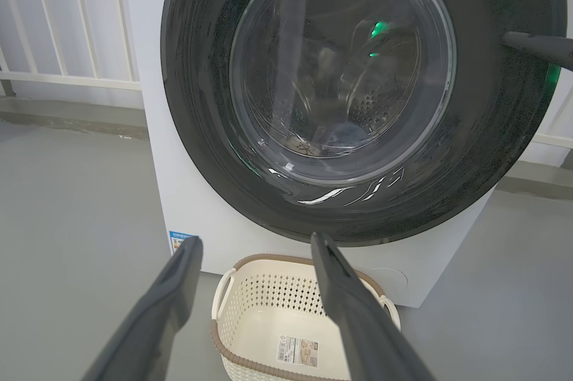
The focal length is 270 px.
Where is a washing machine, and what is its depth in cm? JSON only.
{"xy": [346, 112], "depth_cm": 41.5}
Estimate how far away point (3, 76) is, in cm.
125.4
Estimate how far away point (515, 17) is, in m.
0.26
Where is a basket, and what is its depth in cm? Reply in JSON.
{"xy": [273, 331], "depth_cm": 53.3}
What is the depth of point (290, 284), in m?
0.55
